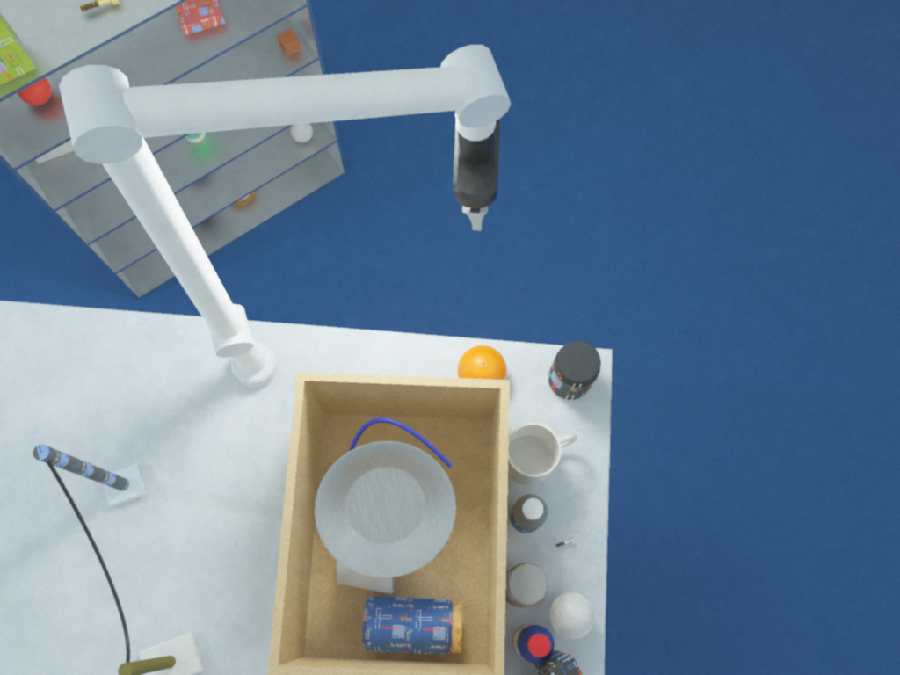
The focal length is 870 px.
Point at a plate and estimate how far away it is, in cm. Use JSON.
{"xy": [385, 509], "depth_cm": 124.1}
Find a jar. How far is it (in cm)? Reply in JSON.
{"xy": [412, 625], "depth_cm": 125.5}
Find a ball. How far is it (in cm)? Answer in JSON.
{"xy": [571, 615], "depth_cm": 127.5}
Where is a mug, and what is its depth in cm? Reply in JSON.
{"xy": [534, 453], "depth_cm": 140.9}
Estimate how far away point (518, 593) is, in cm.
121.2
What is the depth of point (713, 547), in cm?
214.4
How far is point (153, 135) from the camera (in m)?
0.743
